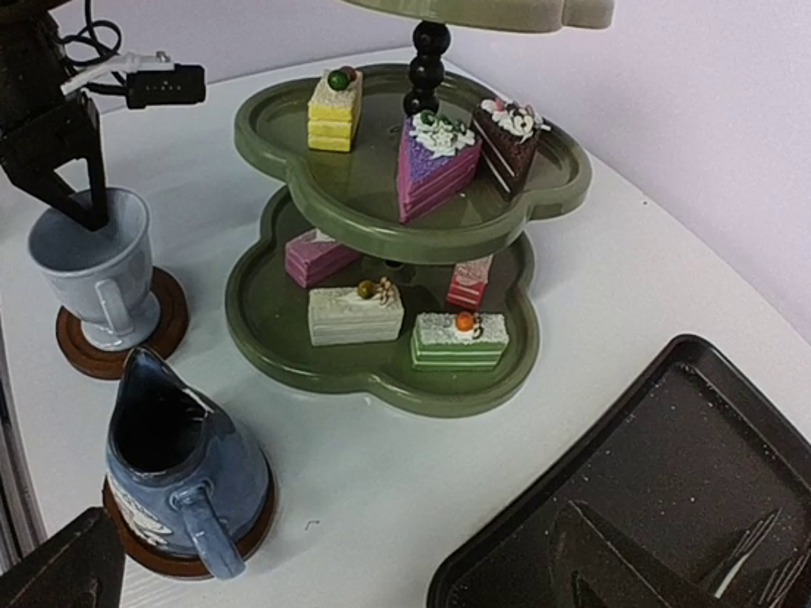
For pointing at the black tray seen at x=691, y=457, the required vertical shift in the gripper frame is down.
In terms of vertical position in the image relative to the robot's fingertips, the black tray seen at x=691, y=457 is further up.
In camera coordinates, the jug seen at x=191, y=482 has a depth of 0.214 metres.
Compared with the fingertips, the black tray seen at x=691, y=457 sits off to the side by 0.280 metres right.
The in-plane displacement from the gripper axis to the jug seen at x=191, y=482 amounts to 0.066 metres left and 0.088 metres down.
